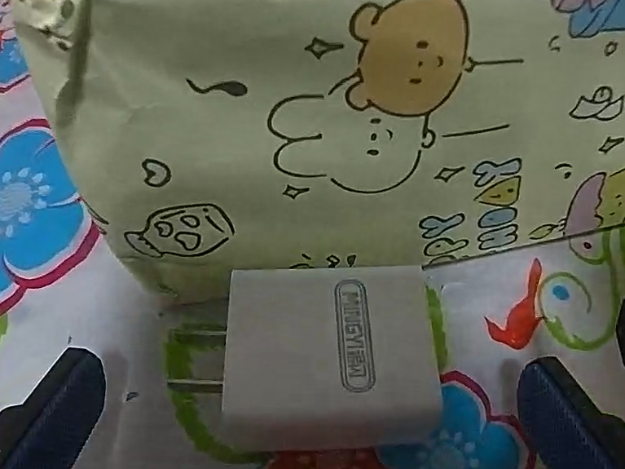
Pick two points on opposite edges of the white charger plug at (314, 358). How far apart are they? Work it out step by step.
Physical size ≈ 4.4 cm
Edge pixels: (225, 361), (434, 356)
Size in the image = √((434 − 225)² + (361 − 356)²) = 209 px
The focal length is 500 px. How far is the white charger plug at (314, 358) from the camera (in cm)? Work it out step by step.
Depth = focal length × physical size / size in the image = 500 × 4.4 / 209 = 10.5 cm
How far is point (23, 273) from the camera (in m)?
0.146
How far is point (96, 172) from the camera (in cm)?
8.5
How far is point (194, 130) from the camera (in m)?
0.080
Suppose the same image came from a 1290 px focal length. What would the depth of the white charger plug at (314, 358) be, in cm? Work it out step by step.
Depth = focal length × physical size / size in the image = 1290 × 4.4 / 209 = 27.2 cm
